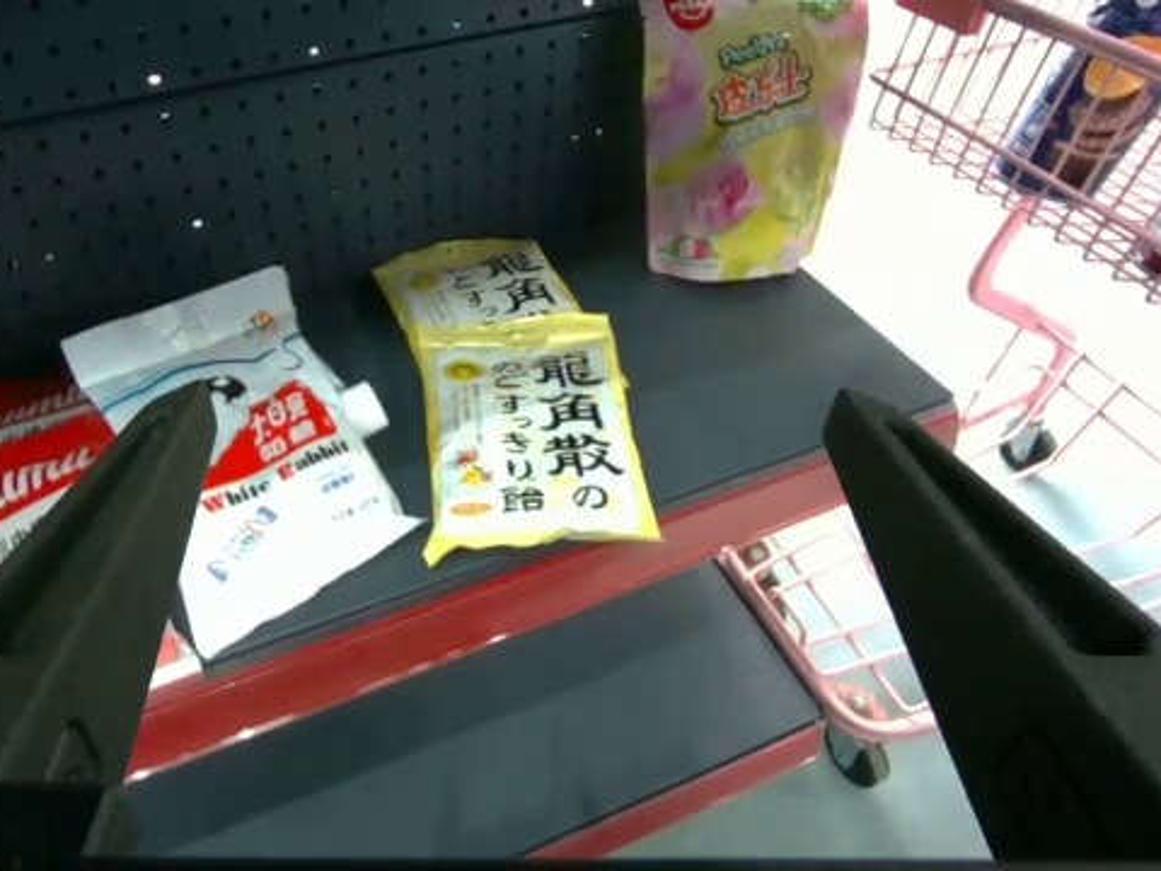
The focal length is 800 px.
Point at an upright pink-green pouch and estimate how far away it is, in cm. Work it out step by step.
Position in the image: (743, 134)
Opposite edges: (647, 141), (842, 141)
Apparent span = 842 − 647 = 195 px
True span ≈ 14.6 cm
Distance from the camera = focal length × true span ÷ apparent span = 800 × 14.6 ÷ 195 = 59.9 cm
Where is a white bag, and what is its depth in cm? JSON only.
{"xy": [250, 460], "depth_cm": 44.7}
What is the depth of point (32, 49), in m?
0.435
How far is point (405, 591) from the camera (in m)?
0.433
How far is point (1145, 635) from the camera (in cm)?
8.1
